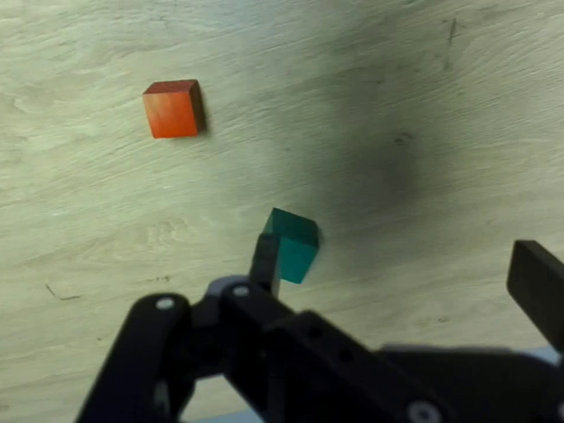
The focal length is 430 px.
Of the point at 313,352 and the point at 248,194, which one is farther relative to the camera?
the point at 248,194

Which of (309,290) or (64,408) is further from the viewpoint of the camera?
(64,408)

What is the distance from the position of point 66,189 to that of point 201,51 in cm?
19.3

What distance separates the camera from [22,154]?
413 mm

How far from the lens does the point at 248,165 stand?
1.395 feet

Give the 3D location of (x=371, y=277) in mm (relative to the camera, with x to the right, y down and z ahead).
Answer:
(105, 78, 503)

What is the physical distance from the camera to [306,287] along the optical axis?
1.668 feet

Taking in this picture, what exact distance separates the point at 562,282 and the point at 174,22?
0.340 metres

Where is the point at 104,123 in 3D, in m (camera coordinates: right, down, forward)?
(-0.160, -0.080, 0.400)

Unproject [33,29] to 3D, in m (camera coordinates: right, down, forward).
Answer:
(-0.198, -0.146, 0.358)

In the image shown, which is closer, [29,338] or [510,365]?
[510,365]

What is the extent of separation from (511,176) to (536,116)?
0.065m

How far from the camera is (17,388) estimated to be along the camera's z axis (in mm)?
584

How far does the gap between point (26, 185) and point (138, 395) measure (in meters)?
0.415

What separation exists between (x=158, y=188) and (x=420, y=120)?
0.264 metres

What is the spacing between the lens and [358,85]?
387mm

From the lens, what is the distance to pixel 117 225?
45.7 cm

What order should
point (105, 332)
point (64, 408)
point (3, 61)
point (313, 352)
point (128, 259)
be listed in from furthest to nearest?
point (64, 408) > point (105, 332) > point (128, 259) > point (3, 61) > point (313, 352)

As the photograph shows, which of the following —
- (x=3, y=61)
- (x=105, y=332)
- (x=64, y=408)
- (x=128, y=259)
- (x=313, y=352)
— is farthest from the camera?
(x=64, y=408)

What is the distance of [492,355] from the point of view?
9.3cm

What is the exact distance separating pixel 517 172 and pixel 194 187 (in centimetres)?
33.2

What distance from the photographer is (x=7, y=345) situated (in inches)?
21.39

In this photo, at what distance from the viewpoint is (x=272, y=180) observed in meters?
0.434
